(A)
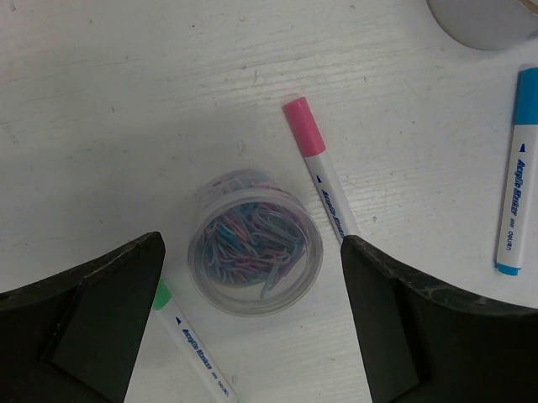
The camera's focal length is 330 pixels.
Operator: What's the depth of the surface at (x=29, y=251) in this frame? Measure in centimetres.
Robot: around 18.6 cm
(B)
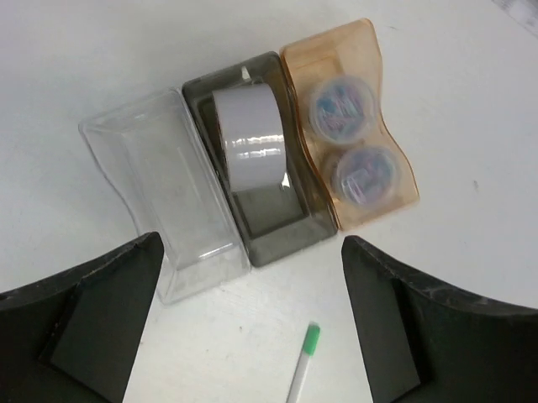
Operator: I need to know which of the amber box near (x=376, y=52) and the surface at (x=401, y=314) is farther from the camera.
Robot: the amber box near (x=376, y=52)
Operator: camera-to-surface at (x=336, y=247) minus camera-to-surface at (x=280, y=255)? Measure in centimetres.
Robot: around 7.6 cm
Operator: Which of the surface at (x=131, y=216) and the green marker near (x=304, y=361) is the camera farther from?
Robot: the green marker near (x=304, y=361)
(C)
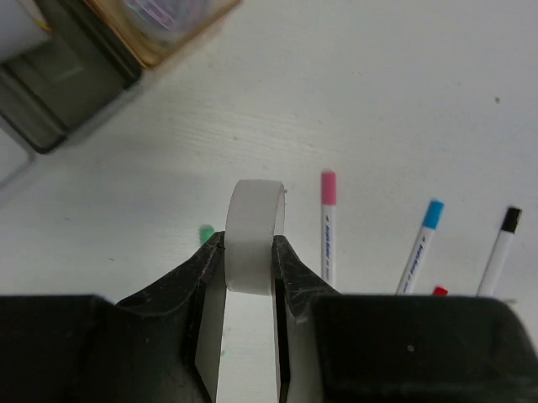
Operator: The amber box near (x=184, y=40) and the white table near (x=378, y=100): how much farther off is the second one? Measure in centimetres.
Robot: around 11.2 cm
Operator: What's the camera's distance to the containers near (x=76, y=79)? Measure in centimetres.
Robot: around 24.6 cm
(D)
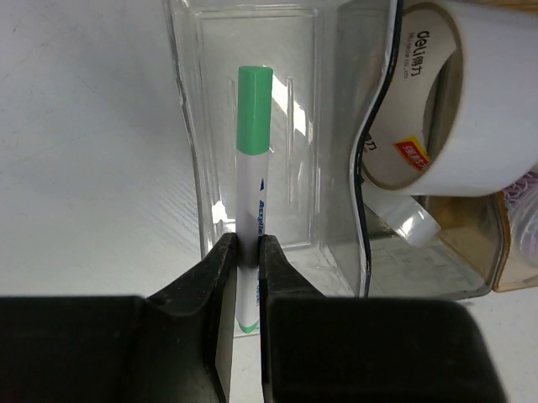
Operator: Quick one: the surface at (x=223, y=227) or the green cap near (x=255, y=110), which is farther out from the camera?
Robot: the surface at (x=223, y=227)
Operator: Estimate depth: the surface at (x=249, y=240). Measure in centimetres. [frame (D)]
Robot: around 14.2 cm
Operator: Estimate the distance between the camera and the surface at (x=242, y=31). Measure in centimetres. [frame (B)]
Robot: around 30.8 cm
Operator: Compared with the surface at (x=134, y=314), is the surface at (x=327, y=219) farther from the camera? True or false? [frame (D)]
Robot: true
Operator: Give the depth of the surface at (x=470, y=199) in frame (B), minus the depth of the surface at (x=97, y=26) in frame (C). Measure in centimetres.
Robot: 13.4 cm
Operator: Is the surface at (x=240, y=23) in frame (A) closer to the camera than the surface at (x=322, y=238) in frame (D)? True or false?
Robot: true
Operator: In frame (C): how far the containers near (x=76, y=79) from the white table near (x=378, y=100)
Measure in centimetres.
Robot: around 26.3 cm
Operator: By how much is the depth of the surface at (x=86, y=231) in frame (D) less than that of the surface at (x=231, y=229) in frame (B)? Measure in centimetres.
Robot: 13.6 cm
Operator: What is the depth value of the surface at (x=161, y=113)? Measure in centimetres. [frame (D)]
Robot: around 18.0 cm
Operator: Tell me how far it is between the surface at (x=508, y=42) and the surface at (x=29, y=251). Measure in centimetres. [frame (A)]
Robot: around 28.2 cm
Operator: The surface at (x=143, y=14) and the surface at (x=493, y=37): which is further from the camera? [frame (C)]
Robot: the surface at (x=493, y=37)
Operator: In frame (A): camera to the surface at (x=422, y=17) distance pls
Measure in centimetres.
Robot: around 17.2 cm
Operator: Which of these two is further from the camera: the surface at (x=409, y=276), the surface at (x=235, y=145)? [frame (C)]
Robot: the surface at (x=409, y=276)
